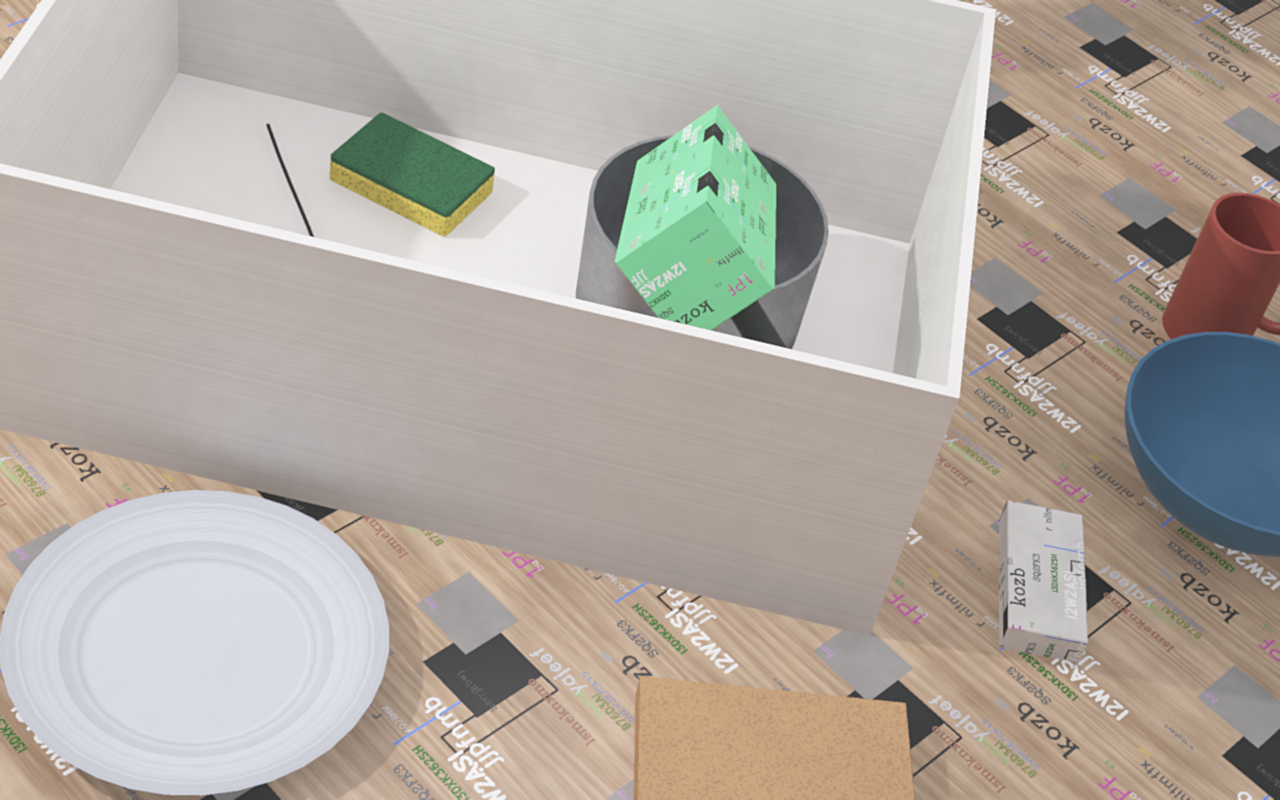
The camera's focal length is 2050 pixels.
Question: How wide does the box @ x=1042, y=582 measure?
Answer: 0.06 m

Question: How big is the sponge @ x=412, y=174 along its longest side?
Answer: 0.11 m

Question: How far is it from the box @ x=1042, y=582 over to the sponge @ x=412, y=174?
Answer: 0.55 m

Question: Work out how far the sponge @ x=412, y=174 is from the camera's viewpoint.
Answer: 1.52 m

